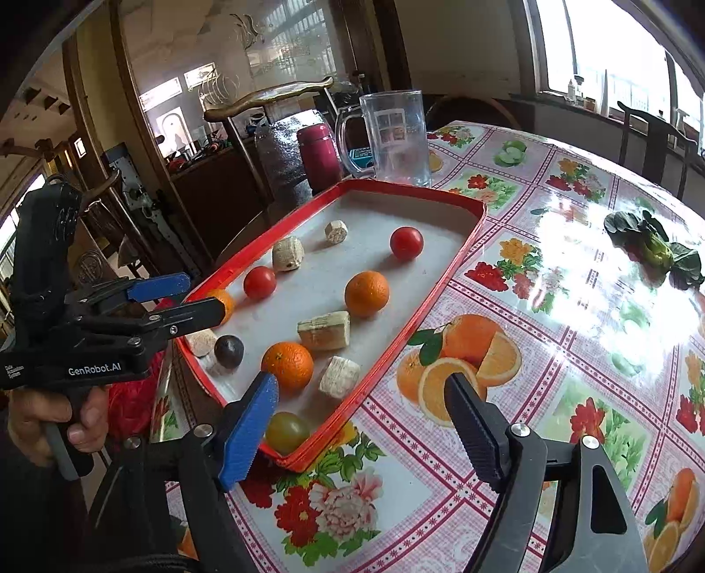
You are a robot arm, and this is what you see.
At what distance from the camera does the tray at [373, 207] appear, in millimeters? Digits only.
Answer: 336
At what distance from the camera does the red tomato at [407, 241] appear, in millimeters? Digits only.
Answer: 241
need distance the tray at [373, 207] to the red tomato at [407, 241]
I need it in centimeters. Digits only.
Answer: 12
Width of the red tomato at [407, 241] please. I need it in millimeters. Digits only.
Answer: 31
